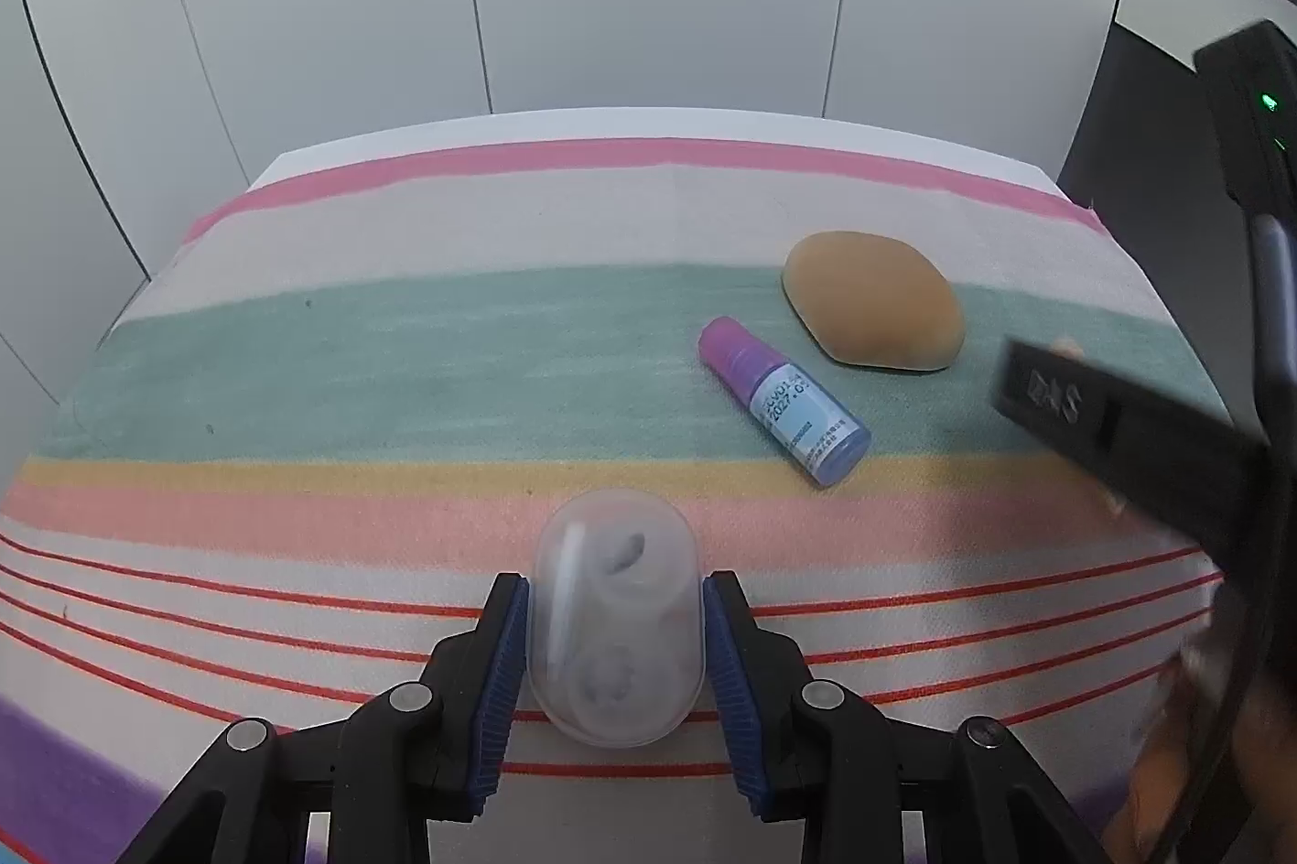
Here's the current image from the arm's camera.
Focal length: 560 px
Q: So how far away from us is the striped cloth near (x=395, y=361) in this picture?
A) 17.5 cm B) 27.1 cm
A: A)
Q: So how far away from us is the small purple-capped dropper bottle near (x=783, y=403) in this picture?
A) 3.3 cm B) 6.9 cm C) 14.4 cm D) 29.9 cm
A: C)
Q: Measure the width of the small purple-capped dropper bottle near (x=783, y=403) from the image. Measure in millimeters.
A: 19 mm
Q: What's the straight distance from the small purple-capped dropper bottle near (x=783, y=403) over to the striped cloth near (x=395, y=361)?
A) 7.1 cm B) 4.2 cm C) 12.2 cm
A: C)
